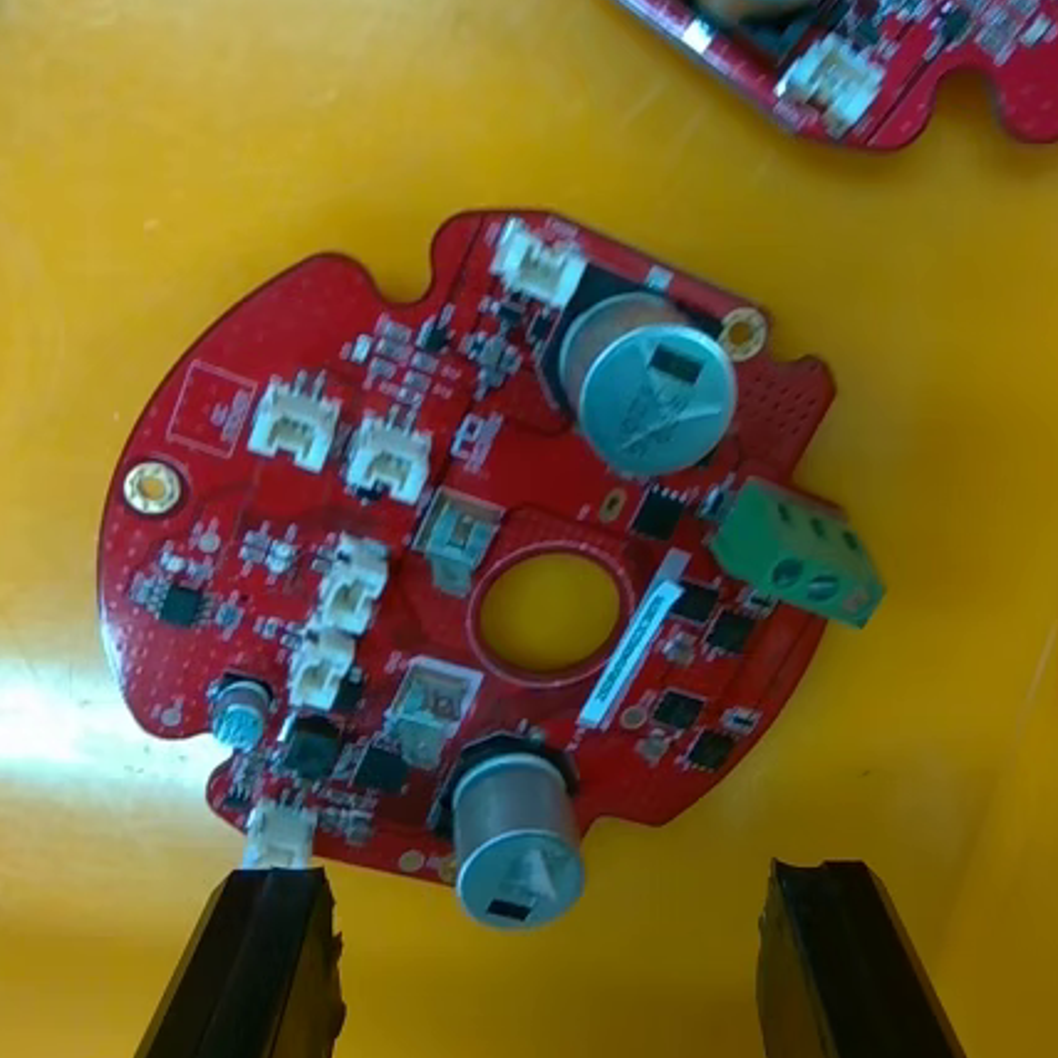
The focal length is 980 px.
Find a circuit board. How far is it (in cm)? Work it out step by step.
Pixel: (318, 529)
Edges: (106, 637), (799, 457)
Span in pixels = √((799 - 106)² + (637 - 457)²) = 716 px
Real span ≈ 8.7 cm
Depth = focal length · real span / span in pixels = 980 · 8.7 / 716 = 11.9 cm
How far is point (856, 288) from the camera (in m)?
0.118
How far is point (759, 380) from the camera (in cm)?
11.7
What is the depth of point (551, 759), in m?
0.131
